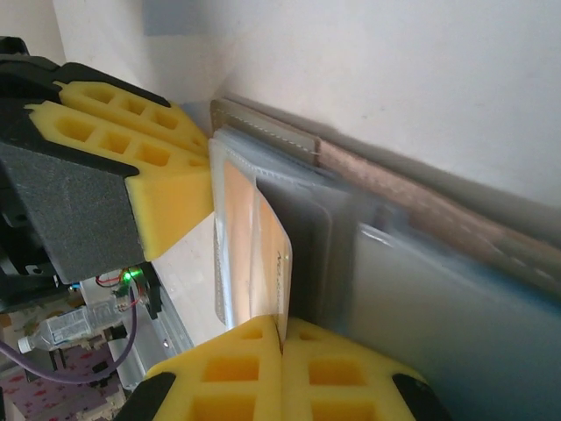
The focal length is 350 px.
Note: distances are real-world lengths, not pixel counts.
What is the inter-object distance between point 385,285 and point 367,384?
0.066ft

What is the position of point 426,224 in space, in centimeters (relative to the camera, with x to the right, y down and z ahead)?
(2.8, 0.3, 6.6)

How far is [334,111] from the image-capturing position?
0.257 feet

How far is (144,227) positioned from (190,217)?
17 mm

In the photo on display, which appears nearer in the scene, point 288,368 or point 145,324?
point 288,368

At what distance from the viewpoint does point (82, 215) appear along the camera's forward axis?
0.104m

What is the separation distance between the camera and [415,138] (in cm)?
6.3

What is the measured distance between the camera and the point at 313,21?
0.250ft

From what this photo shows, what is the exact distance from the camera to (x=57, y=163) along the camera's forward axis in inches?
3.65

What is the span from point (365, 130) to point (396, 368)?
4.8cm

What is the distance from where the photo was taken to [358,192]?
2.99 inches

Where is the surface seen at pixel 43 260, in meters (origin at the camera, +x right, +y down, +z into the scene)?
(-0.088, 0.019, 0.127)

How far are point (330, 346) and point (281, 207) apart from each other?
3.5 centimetres

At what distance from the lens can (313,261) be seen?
0.089 metres

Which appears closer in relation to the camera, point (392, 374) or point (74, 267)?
point (392, 374)

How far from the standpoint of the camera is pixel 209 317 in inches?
8.32

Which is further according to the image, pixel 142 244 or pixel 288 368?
pixel 142 244

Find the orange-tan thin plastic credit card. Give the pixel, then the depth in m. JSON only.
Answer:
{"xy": [263, 254], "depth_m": 0.093}
